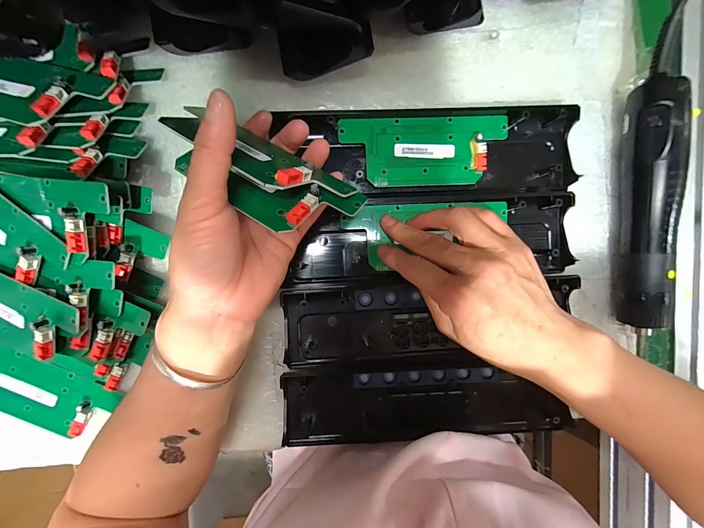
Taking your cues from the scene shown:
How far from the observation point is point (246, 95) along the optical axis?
241 millimetres

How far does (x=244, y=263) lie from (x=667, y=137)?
0.325m

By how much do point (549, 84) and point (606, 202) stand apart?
116 mm

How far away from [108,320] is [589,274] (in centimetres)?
39.5

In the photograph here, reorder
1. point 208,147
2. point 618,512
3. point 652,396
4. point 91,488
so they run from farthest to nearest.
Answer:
point 618,512
point 91,488
point 652,396
point 208,147

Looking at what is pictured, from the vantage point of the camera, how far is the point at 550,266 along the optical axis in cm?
26.2

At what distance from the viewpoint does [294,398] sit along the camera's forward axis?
256mm

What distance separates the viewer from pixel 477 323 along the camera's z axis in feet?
0.598

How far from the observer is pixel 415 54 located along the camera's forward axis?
0.248 metres

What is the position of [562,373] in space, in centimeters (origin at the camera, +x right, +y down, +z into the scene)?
(13.1, 6.8, 18.4)

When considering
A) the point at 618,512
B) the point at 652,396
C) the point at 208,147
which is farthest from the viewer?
the point at 618,512

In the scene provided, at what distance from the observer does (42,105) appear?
0.190 metres

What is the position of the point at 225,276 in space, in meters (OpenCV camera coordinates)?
(-0.070, 0.007, 0.164)

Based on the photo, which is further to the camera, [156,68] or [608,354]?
[156,68]

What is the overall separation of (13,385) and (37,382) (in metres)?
0.019

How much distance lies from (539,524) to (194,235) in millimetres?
221

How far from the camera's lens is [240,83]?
0.241 meters

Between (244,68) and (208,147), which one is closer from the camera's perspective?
(208,147)

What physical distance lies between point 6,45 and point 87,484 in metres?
0.341

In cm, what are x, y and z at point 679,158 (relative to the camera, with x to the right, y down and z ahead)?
(25.5, -8.2, 23.1)

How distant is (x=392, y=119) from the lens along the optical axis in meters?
0.240

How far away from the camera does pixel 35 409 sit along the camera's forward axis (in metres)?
0.246

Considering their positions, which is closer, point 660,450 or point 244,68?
point 660,450
